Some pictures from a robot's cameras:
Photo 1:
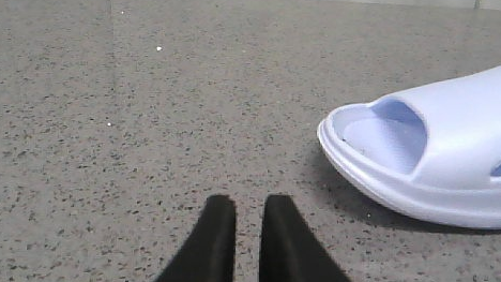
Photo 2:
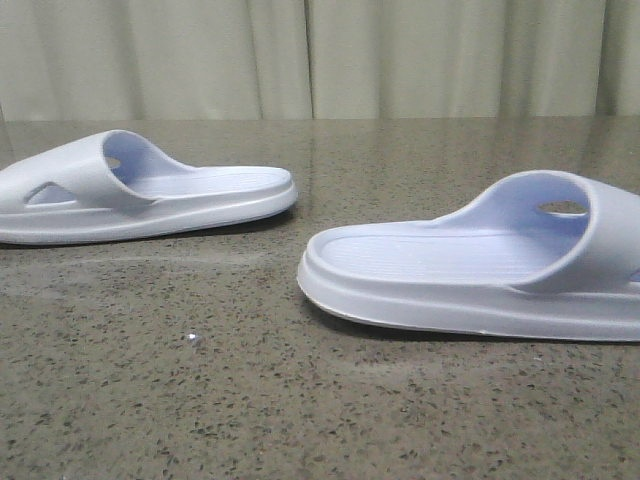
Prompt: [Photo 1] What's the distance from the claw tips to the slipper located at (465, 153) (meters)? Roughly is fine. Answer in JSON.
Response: {"answer_m": 0.17}

